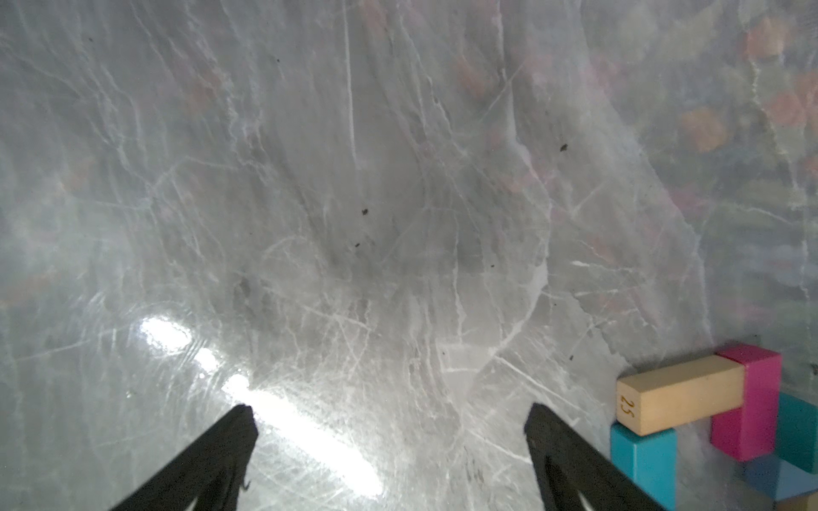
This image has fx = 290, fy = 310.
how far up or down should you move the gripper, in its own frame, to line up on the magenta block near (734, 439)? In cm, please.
It's 8.5 centimetres down.
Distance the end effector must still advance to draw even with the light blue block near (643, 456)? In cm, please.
3.2 centimetres.
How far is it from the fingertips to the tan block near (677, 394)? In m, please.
My estimate: 0.169 metres.
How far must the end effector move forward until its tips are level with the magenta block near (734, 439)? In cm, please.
Still 4.7 centimetres.
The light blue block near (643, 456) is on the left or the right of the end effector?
I'm going with right.
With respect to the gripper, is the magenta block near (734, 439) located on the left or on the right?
Looks like right.
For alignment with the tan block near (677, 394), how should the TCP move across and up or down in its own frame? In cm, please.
You'd move 15.5 centimetres right and 4.8 centimetres down.
